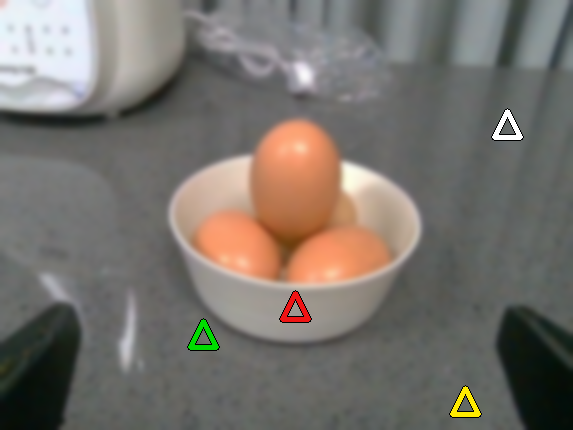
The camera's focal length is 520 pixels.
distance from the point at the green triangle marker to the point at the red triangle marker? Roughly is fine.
5 centimetres.
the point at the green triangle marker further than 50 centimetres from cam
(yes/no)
No.
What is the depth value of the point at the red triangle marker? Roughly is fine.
22 centimetres.
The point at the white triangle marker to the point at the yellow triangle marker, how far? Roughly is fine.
34 centimetres.
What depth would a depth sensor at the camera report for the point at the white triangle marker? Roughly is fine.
49 centimetres.
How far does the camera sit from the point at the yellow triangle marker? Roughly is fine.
22 centimetres.
